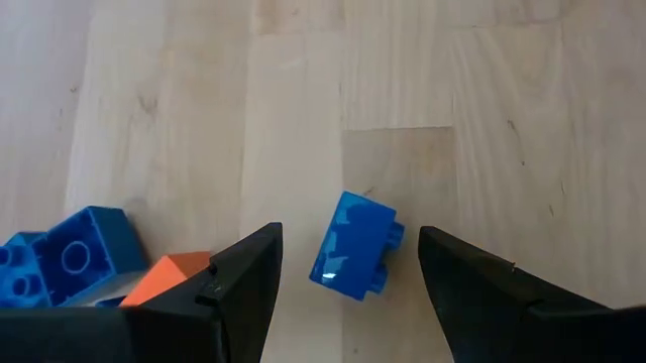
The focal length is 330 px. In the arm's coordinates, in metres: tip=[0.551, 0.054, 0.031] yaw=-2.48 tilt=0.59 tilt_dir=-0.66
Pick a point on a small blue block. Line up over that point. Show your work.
Small blue block: pixel (352, 247)
Spot straight below the gripper: (355, 241)
Gap right in the image ≈ 0.000 m
Gap up in the image ≈ -0.002 m
Image right, in the arm's axes = (cos(yaw), sin(yaw)) = (cos(-2.48), sin(-2.48)) = (-0.789, -0.614)
Image up, in the arm's axes = (-sin(yaw), cos(yaw)) = (0.614, -0.789)
Move = gap right * image right + gap up * image up = 0.000 * (-0.789, -0.614) + (-0.002) * (0.614, -0.789) = (-0.001, 0.002) m
Goal = tip + move = (0.551, 0.054) + (-0.001, 0.002) = (0.550, 0.056) m
Length of the move = sqrt((-0.001)^2 + 0.002^2) = 0.002 m
Lined up already (within 0.02 m)? 0.002 < 0.02, so yes
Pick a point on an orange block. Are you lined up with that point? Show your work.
Orange block: pixel (173, 274)
Spot straight below the gripper: (355, 241)
Gap right in the image ≈ -0.063 m
Gap up in the image ≈ -0.011 m
Image right, in the arm's axes = (cos(yaw), sin(yaw)) = (cos(-2.48), sin(-2.48)) = (-0.789, -0.614)
Image up, in the arm's axes = (-sin(yaw), cos(yaw)) = (0.614, -0.789)
Move = gap right * image right + gap up * image up = -0.063 * (-0.789, -0.614) + (-0.011) * (0.614, -0.789) = (0.043, 0.047) m
Goal = tip + move = (0.551, 0.054) + (0.043, 0.047) = (0.594, 0.101) m
Length of the move = sqrt(0.043^2 + 0.047^2) = 0.064 m
Lined up (within 0.02 m)? 0.064 >= 0.02, so no
